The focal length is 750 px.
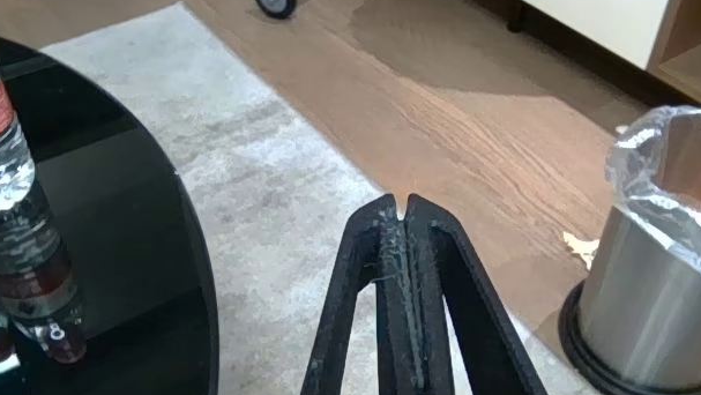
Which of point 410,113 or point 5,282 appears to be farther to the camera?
point 410,113

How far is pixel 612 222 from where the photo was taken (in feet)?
2.90

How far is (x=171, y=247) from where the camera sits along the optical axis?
1.671 feet

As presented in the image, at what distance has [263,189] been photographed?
1.23 metres

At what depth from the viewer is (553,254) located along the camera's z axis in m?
1.13

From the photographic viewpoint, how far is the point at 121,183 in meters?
0.56

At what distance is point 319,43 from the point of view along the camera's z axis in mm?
1570

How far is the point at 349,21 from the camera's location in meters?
1.64

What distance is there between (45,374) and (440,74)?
3.794ft

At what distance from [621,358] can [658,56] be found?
0.57 metres

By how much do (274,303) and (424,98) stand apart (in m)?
0.56

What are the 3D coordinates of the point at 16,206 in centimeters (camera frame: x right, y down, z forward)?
(-24.3, 0.7, 54.5)

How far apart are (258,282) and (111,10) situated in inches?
34.99

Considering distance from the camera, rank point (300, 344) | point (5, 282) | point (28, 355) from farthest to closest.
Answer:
1. point (300, 344)
2. point (5, 282)
3. point (28, 355)

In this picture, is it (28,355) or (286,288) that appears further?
(286,288)

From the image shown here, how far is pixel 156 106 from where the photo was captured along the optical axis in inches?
54.82

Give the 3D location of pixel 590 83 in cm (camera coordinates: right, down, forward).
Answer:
(45.8, -21.2, 146.1)
